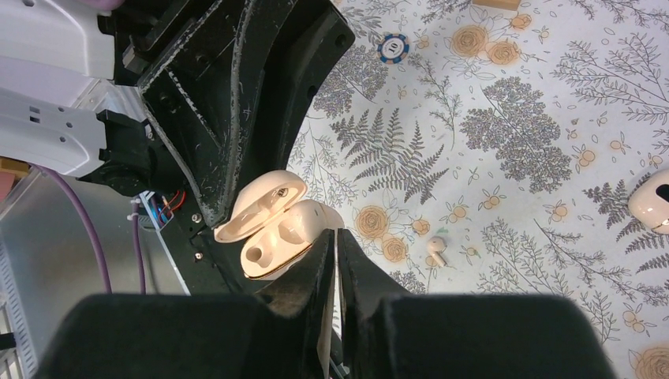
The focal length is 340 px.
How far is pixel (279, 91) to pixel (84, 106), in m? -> Approx. 0.659 meters.
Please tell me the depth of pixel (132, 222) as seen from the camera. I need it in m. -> Approx. 0.538 meters.
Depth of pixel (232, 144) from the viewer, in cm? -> Approx. 15.4 centimeters.
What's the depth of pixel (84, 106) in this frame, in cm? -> Approx. 64.8 centimeters.
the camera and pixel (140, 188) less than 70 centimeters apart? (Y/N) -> Y.
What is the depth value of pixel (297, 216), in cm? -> Approx. 15.6 centimeters.
